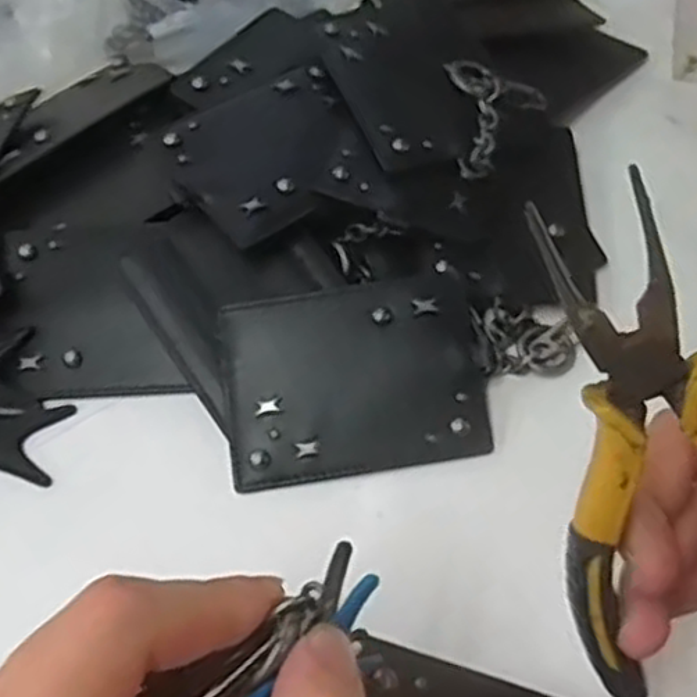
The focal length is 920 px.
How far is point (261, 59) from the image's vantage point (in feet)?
1.421

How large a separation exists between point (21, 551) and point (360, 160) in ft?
0.681

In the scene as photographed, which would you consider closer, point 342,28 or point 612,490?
point 612,490

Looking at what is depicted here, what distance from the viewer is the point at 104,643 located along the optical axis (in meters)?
0.176

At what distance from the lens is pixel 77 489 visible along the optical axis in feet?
1.199

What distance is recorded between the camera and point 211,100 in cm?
42.2

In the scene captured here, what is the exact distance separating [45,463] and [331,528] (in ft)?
0.393

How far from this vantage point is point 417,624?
1.067 ft

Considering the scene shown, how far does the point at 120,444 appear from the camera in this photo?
373mm

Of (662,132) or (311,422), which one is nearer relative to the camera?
(311,422)

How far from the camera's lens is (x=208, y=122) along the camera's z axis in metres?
0.411

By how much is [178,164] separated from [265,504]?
0.496 ft

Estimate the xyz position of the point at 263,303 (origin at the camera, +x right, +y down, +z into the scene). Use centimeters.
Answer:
(-3.5, -1.9, 38.0)

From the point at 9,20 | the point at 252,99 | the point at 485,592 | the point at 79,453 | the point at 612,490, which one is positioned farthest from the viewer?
the point at 9,20

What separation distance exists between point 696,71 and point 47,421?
1.194 feet

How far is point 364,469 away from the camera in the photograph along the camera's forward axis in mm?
355

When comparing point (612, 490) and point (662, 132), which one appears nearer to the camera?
point (612, 490)

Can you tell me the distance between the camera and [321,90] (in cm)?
41.6

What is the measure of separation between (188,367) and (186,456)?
0.119 ft

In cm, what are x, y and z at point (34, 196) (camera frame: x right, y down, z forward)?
(-14.2, -6.9, 42.3)

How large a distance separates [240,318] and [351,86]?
119mm

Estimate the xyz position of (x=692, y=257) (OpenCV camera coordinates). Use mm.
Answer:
(154, -41, 404)

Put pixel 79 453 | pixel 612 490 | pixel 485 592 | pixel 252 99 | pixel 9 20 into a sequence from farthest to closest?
pixel 9 20
pixel 252 99
pixel 79 453
pixel 485 592
pixel 612 490
